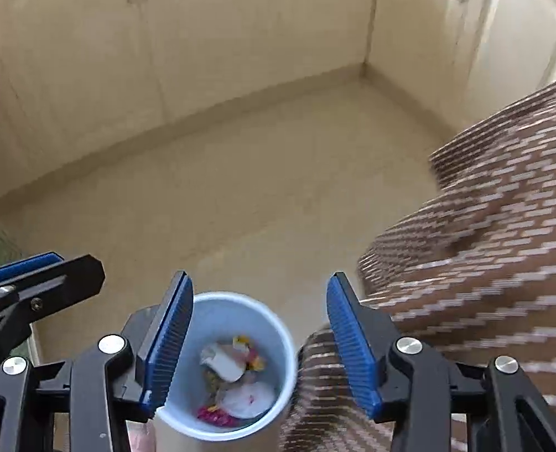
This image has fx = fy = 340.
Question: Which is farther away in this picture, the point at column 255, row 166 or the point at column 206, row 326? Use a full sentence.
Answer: Between the point at column 255, row 166 and the point at column 206, row 326, the one lying at greater depth is the point at column 255, row 166.

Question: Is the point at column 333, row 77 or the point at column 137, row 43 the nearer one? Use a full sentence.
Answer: Of the point at column 333, row 77 and the point at column 137, row 43, the lower depth value goes to the point at column 137, row 43.

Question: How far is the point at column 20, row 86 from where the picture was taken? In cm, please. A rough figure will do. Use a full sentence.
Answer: The range from the camera to the point at column 20, row 86 is 69 cm.

